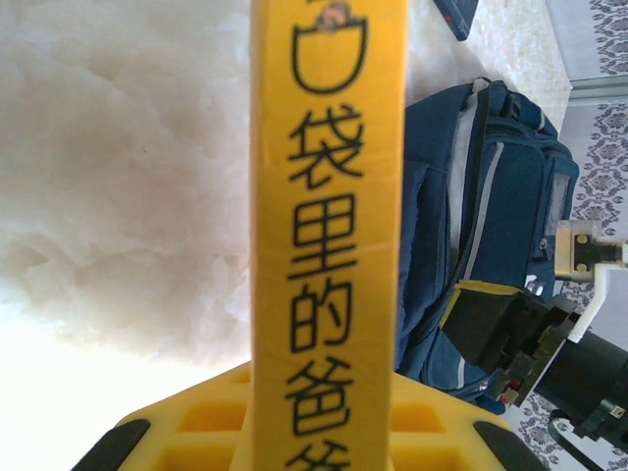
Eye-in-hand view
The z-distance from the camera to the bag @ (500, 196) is 39.7 centimeters.
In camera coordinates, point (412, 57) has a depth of 31.4 centimeters.
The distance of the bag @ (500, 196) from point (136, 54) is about 36.1 centimeters.
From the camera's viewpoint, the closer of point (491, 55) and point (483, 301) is point (483, 301).
